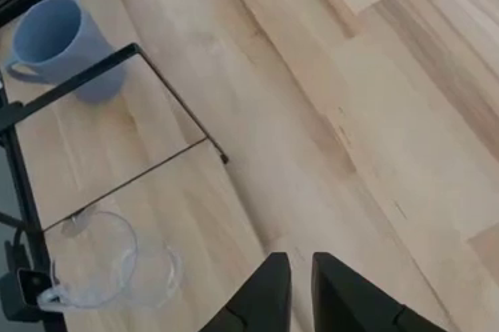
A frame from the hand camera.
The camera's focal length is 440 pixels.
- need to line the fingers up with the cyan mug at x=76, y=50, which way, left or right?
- Going by the photo, left.
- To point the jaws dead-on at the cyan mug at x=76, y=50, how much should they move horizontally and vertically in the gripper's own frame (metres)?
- The gripper should go 0.213 metres left and 0.038 metres up.
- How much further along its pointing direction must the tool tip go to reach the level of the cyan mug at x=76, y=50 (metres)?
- 0.385 metres or so.
